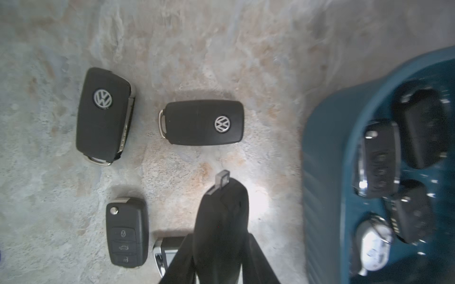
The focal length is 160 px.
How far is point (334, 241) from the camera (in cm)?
10.4
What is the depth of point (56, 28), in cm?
11.3
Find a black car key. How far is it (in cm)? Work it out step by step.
Position in the image: (202, 122)
Opposite edges: (158, 124), (243, 121)
Size in the image = √((243 - 158)² + (124 - 121)²) = 85 px
Physical size ≈ 7.0 cm
Depth = focal length × physical size / size in the image = 160 × 7.0 / 85 = 13.2 cm
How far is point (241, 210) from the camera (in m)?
0.08
